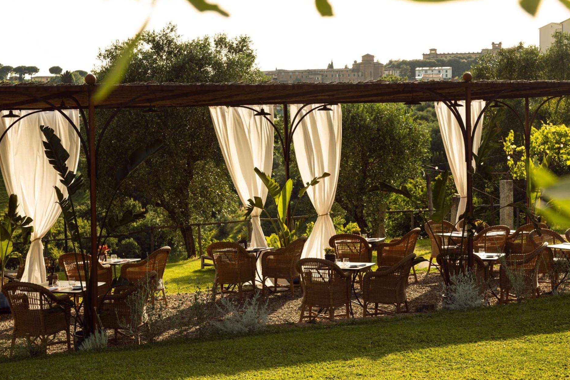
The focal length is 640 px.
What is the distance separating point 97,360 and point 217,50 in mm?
15680

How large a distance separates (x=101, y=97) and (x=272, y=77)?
26.4 meters

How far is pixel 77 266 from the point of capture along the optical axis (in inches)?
294

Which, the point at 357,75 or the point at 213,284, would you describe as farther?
the point at 357,75

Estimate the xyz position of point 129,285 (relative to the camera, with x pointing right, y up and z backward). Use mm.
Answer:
(-1803, -1105, -7442)

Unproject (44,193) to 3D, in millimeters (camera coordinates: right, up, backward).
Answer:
(-3664, -58, -9761)

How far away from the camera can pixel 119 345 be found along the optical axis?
7.24 meters

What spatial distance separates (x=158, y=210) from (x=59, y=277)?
7.80 m

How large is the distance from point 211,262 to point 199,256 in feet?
7.49

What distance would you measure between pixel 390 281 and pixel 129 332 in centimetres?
314

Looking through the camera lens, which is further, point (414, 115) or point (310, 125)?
point (414, 115)

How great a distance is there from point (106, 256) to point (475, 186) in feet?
50.8

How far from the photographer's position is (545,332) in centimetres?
626

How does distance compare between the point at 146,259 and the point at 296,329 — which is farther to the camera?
the point at 146,259

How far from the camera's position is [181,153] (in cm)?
1841

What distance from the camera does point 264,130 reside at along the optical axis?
10795 mm

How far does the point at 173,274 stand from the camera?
1277 cm

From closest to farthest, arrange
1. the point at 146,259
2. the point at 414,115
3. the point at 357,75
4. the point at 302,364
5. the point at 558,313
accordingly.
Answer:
the point at 302,364 < the point at 558,313 < the point at 146,259 < the point at 414,115 < the point at 357,75

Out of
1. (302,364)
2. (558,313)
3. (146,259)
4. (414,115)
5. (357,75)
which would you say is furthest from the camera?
(357,75)

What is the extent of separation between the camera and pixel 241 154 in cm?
1072

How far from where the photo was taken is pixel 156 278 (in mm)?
8532

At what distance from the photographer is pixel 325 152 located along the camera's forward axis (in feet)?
35.9

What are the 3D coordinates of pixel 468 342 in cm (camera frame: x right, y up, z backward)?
(171, -142, -596)
